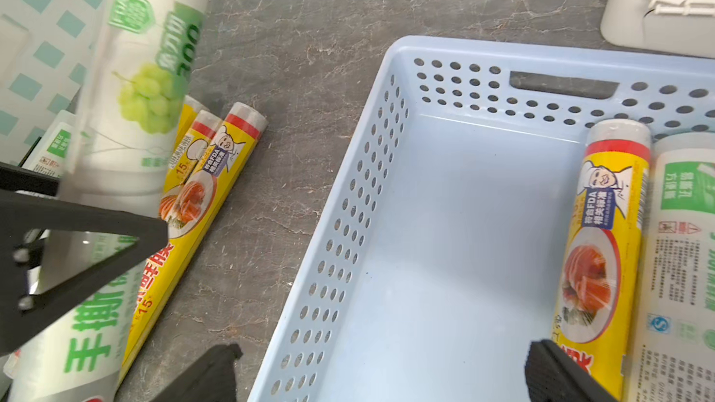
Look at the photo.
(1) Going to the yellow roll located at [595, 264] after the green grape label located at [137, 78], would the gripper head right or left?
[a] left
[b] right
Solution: b
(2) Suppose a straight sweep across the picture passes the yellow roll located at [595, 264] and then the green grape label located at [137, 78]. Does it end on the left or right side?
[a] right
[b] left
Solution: b
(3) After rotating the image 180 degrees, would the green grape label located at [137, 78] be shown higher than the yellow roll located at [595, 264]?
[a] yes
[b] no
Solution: b
